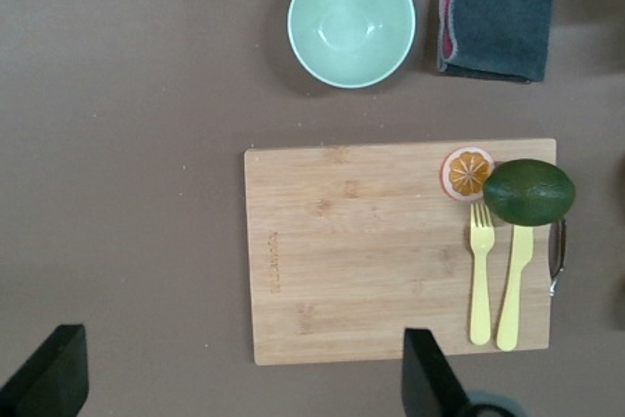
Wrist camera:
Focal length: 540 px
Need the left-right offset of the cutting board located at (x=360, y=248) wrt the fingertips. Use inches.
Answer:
right by 3.7 in
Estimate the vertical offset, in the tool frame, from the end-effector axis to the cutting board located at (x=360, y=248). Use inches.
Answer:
down by 3.8 in
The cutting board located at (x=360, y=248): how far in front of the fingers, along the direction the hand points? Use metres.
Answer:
around 0.398 m
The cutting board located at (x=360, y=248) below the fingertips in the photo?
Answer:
no
